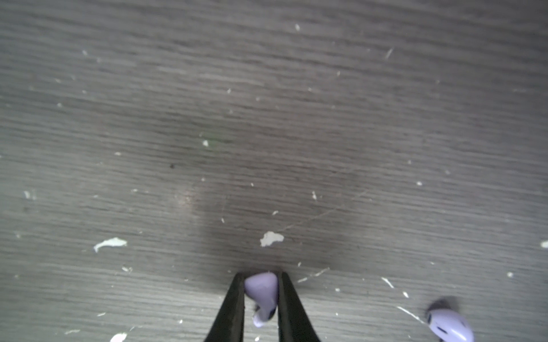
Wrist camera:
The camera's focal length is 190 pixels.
From where the picture was taken, the pale purple earbud at 263,290 is about 9.0 cm away.
Point 290,158 lies at roughly 7.8 cm from the camera.
The z-distance from the camera to point 418,227 is 8.8 cm.
From the viewpoint of this photo, the counter at 266,118 is 7.4 cm away.
Straight-line distance, the counter at 266,118 to the pale purple earbud at 263,290: 7.3 cm.
